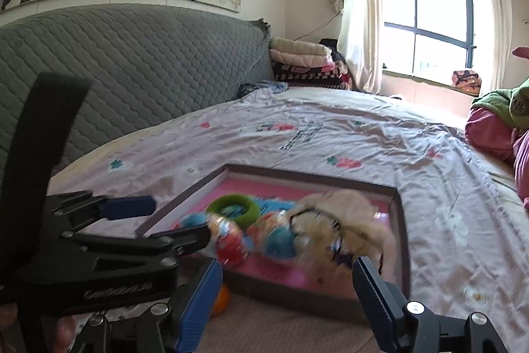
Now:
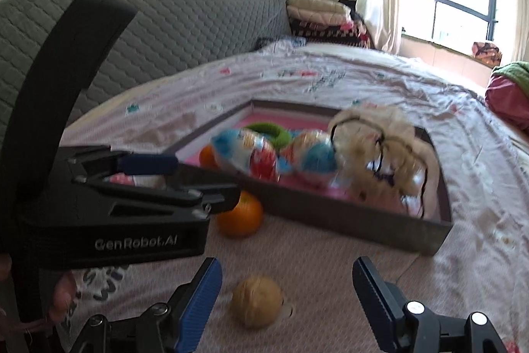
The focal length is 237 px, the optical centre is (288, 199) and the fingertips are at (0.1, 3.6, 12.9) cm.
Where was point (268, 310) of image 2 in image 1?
out of view
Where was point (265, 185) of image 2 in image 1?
[229, 272]
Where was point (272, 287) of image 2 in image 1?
out of view
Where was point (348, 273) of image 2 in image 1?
[306, 351]
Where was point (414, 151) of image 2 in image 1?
[369, 237]
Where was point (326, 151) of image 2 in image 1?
[286, 236]
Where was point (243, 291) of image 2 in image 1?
out of view
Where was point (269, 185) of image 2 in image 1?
[232, 273]
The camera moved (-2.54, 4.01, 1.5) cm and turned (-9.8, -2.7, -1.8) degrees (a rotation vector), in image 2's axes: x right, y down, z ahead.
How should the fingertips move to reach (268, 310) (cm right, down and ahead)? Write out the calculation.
In image 1: out of view, so can't triangulate
Depth ~ 13.5 cm
Right of the camera ~ -1.3 cm
Down from the camera ~ 6.9 cm
Offset = (right, down, depth) - fingertips = (-1.3, 6.9, 13.5) - (0.1, 3.6, 12.9) = (-1.4, 3.3, 0.6) cm
Between the fingers? no
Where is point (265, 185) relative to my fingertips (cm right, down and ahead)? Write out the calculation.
In image 1: (229, 272)
Lens distortion: too large to triangulate
Depth ~ 19.6 cm
Right of the camera = (x - centre x) * depth / focal length = (265 - 288) * 19.6 / 237 = -1.9 cm
Down from the camera = (y - centre y) * depth / focal length = (185 - 199) * 19.6 / 237 = -1.2 cm
Offset = (right, down, depth) - fingertips = (-1.9, -1.2, 19.6) - (0.1, 3.6, 12.9) = (-2.0, -4.8, 6.7) cm
Between the fingers? no
